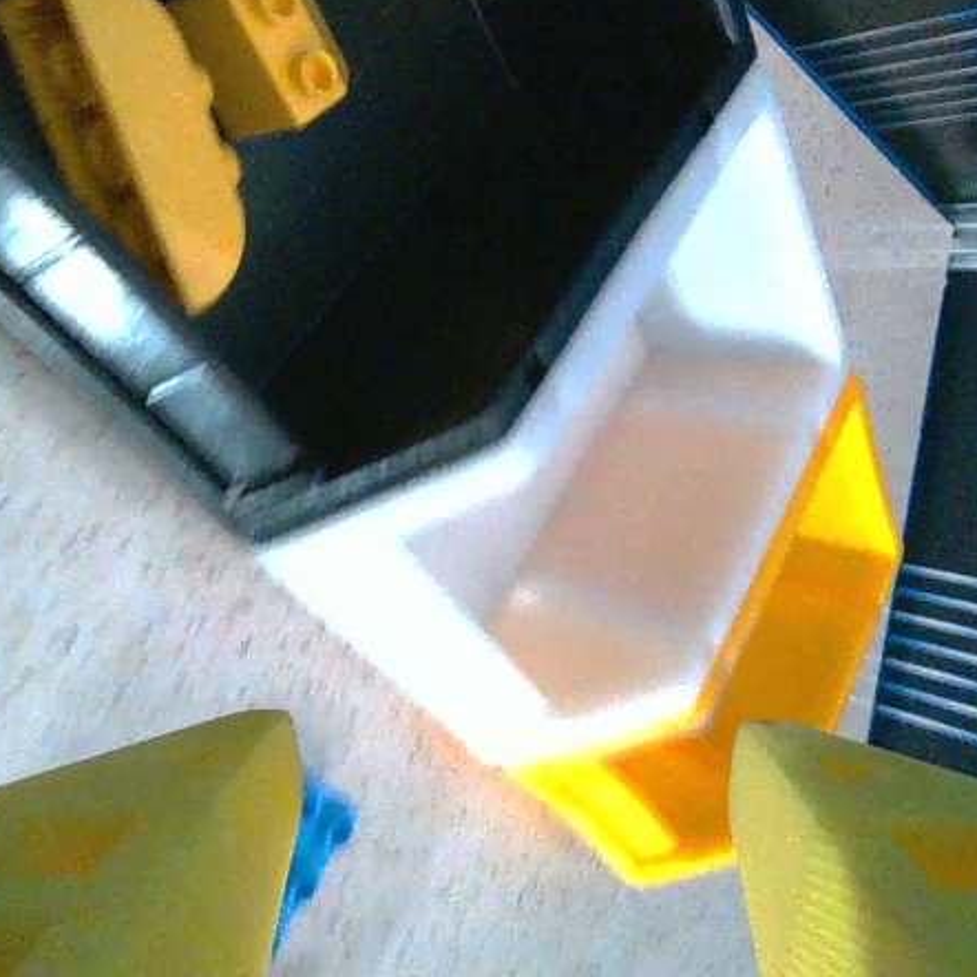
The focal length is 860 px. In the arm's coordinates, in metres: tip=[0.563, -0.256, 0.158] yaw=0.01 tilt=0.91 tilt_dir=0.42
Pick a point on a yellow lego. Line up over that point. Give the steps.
Yellow lego: pixel (253, 27)
Where the gripper would land: (20, 539)
Gap right in the image ≈ 0.039 m
Gap up in the image ≈ 0.106 m
Image right, in the arm's axes = (cos(yaw), sin(yaw)) = (cos(0.01), sin(0.01)) = (1.000, 0.010)
Image up, in the arm's axes = (-sin(yaw), cos(yaw)) = (-0.010, 1.000)
Move = gap right × image right + gap up × image up = 0.039 × (1.000, 0.010) + 0.106 × (-0.010, 1.000) = (0.038, 0.106) m
Target = tip + move = (0.563, -0.256) + (0.038, 0.106) = (0.601, -0.150) m
Distance to move = √(0.038² + 0.106²) = 0.113 m
Lined up to begin with (within 0.02 m)? 0.113 ≥ 0.02, so no
